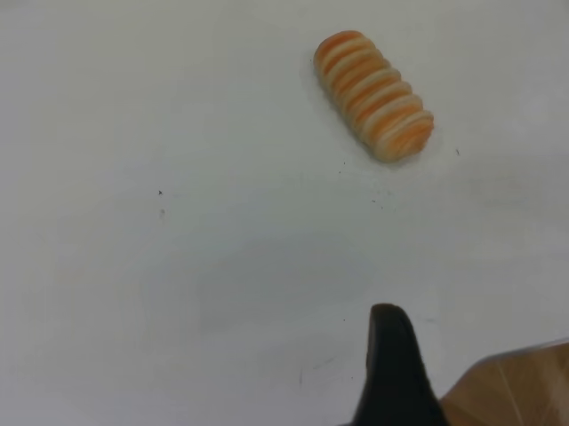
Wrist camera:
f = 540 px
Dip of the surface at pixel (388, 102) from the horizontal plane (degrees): 7
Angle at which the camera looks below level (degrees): 62
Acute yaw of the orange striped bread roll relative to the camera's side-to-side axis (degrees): 63
